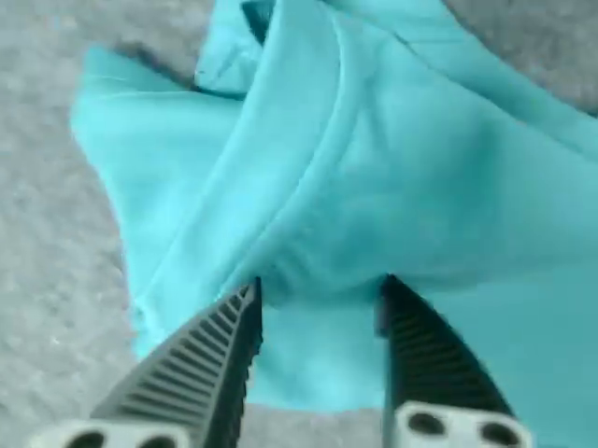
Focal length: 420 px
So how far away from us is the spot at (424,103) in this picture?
Estimated at 12.7 centimetres.

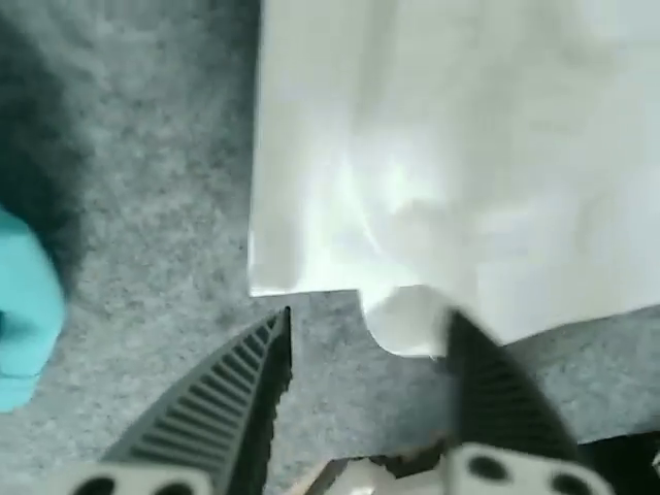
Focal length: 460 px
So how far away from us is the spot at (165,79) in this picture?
Estimated at 10.9 centimetres.

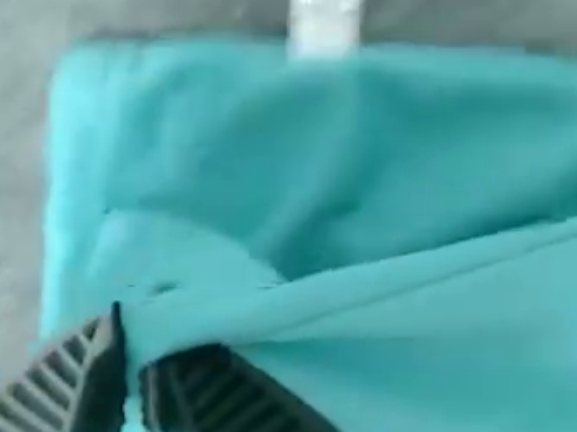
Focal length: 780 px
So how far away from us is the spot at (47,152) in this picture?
Estimated at 17.7 centimetres.

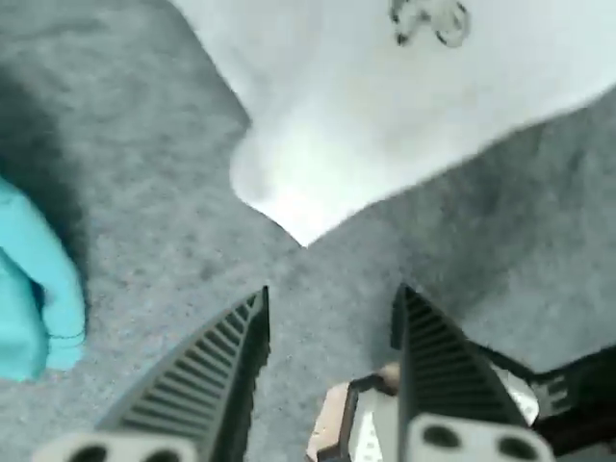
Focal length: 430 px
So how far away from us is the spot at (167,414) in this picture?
Estimated at 8.1 centimetres.

